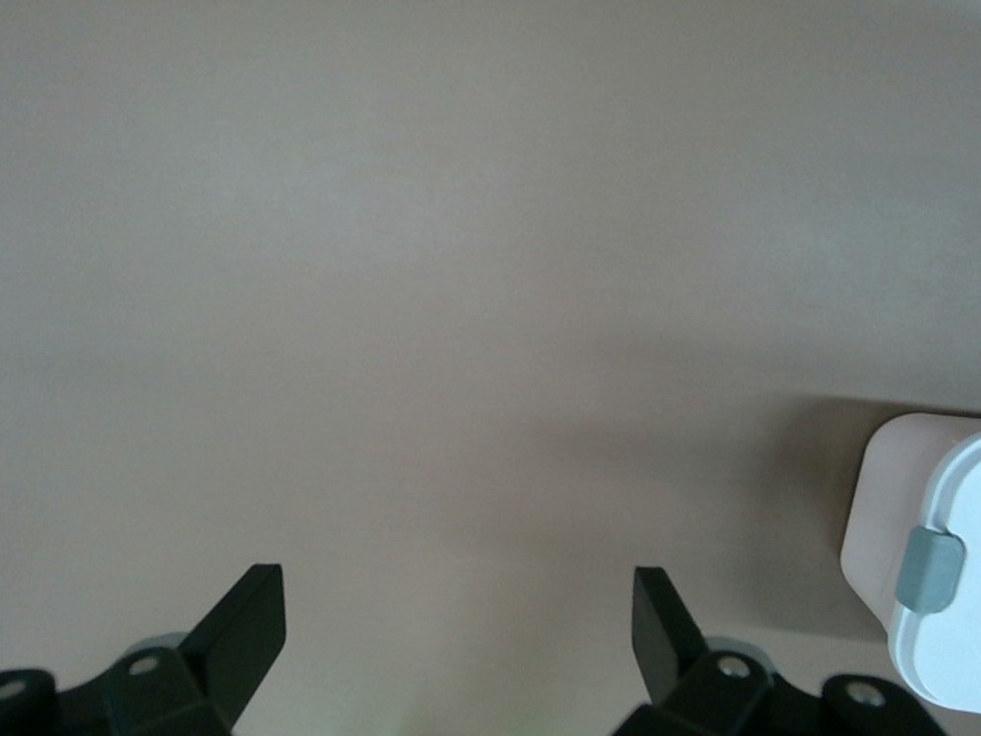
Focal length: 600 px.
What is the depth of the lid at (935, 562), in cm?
49.0
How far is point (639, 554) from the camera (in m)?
0.623
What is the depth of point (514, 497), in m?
0.617
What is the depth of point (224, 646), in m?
0.119
